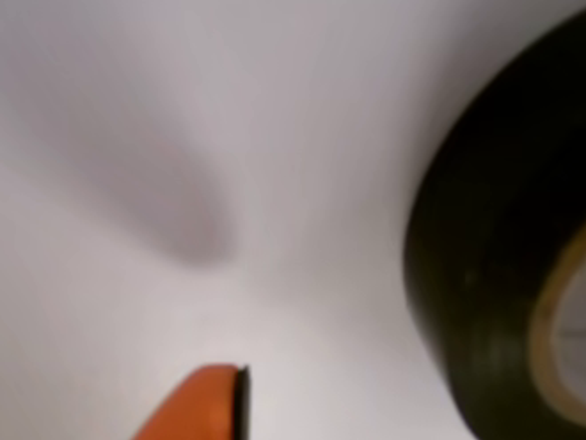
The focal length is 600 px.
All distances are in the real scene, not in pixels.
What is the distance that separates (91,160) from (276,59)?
0.072 ft

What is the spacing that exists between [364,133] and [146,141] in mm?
24

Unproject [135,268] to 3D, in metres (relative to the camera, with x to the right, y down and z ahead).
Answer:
(-0.018, 0.006, 0.072)

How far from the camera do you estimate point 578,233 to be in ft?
0.195

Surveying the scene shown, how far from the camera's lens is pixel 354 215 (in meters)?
0.073

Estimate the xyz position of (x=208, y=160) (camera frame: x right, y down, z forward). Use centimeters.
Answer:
(-0.9, -0.6, 6.6)

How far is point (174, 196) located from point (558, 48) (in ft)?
0.144

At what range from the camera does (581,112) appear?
0.184 ft

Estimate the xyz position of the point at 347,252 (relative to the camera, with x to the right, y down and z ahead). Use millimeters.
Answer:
(7, 4, 76)

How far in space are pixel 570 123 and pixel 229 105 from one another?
0.034 meters

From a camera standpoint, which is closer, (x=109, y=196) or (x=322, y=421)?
(x=109, y=196)

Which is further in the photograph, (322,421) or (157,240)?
(322,421)

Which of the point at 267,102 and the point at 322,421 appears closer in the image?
the point at 267,102

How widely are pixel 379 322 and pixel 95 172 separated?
4.2 centimetres

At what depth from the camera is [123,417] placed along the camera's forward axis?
3.26 inches

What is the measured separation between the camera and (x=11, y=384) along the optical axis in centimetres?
7.7

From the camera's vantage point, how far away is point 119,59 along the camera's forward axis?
0.060 metres

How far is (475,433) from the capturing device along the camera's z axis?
73 mm

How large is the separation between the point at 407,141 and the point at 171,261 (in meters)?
0.031

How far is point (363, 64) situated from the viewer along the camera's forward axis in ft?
0.209

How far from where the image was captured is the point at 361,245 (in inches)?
2.97
